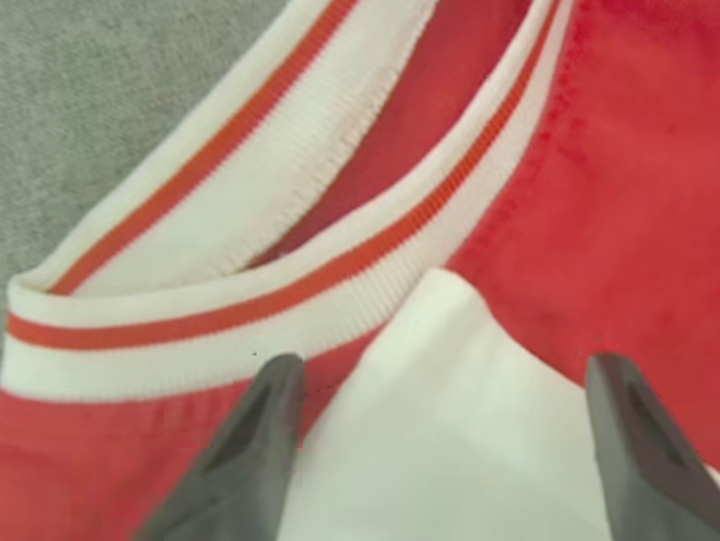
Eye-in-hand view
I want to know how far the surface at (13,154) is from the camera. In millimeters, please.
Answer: 124 millimeters.
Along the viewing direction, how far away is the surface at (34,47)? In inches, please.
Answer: 5.0 inches.
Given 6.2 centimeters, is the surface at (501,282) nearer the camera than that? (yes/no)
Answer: No.
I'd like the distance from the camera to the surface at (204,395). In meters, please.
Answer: 0.110 meters.
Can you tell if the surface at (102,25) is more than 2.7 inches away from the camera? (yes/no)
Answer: Yes.
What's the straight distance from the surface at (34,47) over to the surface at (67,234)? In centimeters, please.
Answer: 3.3 centimeters.
